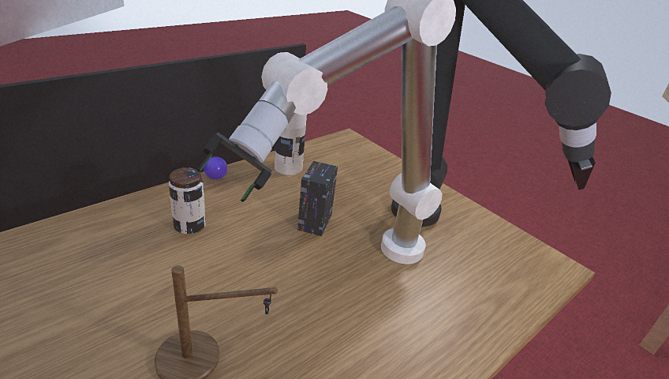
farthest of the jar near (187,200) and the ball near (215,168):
The ball
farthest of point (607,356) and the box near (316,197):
Point (607,356)
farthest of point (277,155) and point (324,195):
Point (277,155)
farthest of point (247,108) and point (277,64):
Point (247,108)
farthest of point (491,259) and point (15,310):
Point (491,259)
